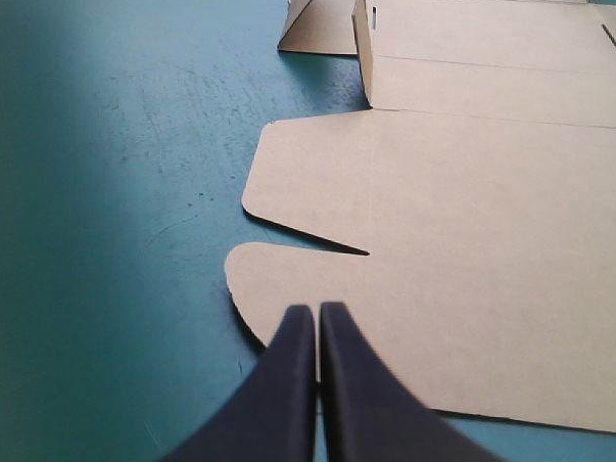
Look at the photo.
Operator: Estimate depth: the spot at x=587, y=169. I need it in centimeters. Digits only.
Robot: 42.0
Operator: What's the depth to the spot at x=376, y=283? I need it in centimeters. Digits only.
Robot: 33.7
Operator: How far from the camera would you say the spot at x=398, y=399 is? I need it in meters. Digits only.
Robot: 0.078
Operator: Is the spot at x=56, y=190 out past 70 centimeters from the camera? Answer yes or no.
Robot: No
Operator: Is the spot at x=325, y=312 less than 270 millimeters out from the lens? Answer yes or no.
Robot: Yes
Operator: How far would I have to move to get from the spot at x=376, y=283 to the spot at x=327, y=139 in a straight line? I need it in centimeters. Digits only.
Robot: 15.8
